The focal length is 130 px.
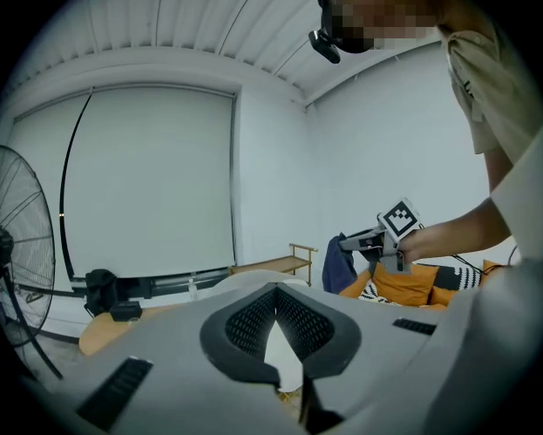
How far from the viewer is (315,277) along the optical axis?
162.5 cm

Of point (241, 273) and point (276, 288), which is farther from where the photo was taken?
point (241, 273)

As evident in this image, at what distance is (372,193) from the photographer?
110.4cm

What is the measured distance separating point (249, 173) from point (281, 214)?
0.51 m

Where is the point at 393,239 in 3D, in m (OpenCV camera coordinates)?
(0.229, 0.042, 0.192)

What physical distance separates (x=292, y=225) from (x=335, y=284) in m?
1.12

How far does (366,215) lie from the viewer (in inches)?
46.02

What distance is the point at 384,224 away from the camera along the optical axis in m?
0.20

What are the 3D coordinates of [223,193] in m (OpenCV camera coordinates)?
(-0.460, -0.234, 1.210)

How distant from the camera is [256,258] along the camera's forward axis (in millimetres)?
1209

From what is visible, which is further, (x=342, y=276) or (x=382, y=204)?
(x=382, y=204)

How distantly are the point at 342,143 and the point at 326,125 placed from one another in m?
0.38

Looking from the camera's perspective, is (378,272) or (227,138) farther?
(227,138)

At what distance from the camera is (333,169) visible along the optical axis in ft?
4.66

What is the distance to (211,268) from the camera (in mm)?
1148

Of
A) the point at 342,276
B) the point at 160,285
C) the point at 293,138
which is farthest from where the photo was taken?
the point at 293,138

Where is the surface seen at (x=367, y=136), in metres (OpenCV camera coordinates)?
(0.999, -0.848, 1.055)

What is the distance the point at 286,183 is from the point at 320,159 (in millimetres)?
622

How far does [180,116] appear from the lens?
0.93 meters

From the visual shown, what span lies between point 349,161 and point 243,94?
4.489 ft

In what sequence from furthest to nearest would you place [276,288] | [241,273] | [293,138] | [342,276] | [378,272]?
[293,138] > [378,272] > [241,273] > [342,276] > [276,288]

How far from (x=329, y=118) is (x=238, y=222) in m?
1.69

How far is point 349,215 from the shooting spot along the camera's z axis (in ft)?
4.34
